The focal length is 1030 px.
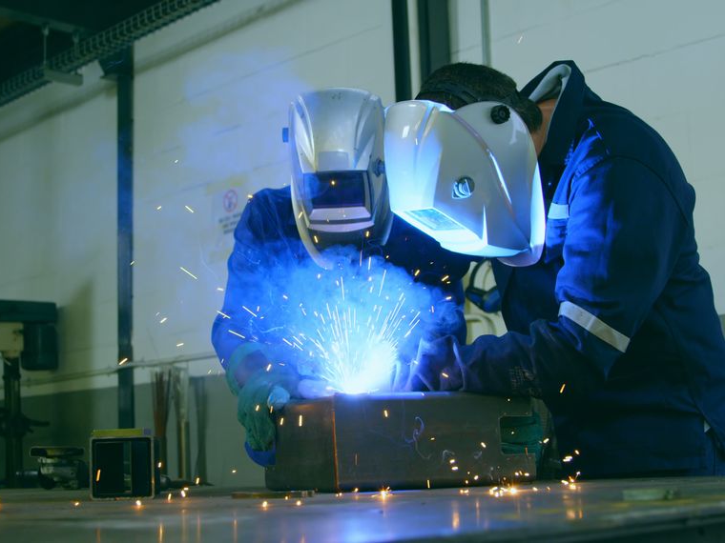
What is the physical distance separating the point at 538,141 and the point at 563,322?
0.38 meters

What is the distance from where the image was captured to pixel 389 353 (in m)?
1.95

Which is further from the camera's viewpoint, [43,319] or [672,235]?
[43,319]

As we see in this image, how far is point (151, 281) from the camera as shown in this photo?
17.9ft

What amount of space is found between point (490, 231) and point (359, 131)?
26 centimetres

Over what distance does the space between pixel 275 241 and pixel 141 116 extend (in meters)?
3.82

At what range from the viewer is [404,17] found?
4.23m

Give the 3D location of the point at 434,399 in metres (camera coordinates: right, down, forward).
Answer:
(0.11, 0.20, 1.62)

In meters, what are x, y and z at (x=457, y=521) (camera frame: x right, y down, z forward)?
(0.08, 0.21, 0.87)

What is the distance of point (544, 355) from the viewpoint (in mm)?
1621

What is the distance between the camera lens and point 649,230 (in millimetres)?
1622

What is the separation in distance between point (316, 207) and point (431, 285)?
25.1 inches

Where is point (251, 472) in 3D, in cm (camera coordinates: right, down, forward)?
(-52, 95, 484)

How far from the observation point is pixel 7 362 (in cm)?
570

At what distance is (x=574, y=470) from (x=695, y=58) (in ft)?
6.53

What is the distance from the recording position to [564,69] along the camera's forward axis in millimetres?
1871

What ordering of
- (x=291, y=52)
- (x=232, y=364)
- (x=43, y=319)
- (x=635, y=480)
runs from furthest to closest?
1. (x=43, y=319)
2. (x=291, y=52)
3. (x=232, y=364)
4. (x=635, y=480)

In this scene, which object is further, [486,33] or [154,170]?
[154,170]

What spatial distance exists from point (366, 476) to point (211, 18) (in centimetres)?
416

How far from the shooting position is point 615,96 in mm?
3548

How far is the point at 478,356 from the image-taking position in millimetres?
1641

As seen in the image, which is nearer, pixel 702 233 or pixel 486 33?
pixel 702 233

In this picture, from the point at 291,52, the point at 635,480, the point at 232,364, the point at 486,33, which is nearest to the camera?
the point at 635,480
